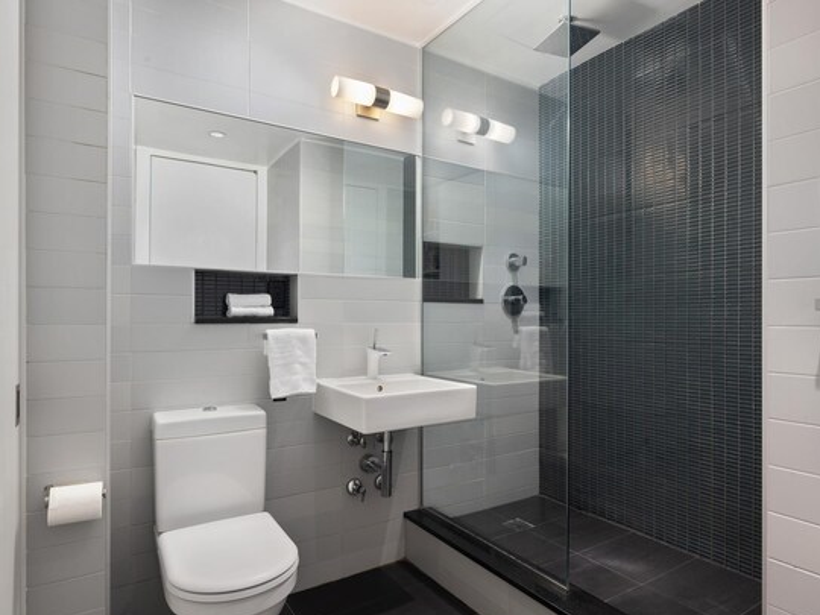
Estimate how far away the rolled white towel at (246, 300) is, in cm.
213.7
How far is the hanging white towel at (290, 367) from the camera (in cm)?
208.8
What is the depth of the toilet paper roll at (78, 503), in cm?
138.0
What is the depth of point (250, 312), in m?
2.121
